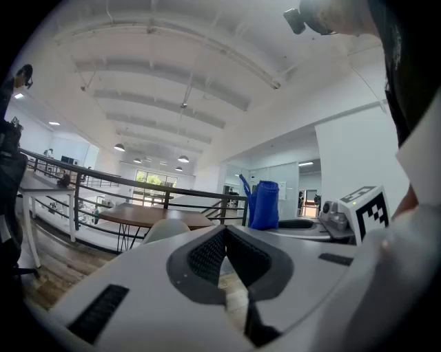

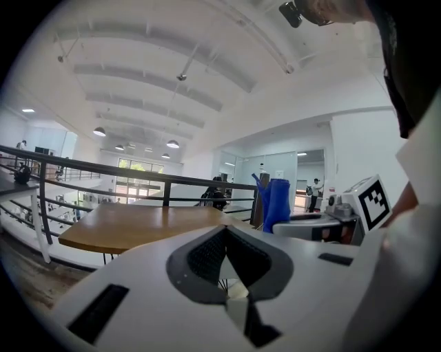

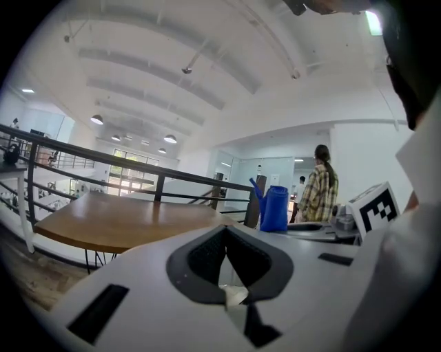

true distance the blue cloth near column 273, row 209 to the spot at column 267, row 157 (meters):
4.30
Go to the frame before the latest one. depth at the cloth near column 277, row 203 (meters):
0.14
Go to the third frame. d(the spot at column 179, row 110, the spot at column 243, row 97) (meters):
2.82
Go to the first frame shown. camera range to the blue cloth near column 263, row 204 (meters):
0.13
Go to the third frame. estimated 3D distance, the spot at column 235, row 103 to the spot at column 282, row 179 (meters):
3.01
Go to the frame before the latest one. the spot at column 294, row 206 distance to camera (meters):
3.06
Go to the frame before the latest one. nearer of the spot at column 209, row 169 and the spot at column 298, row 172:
spot at column 209, row 169
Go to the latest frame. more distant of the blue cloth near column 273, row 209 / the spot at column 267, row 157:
spot at column 267, row 157
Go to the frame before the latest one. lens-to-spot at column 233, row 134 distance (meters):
2.79
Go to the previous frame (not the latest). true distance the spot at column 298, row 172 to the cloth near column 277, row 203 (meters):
7.35
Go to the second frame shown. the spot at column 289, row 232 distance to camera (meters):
0.12
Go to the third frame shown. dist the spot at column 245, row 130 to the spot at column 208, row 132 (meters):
2.04
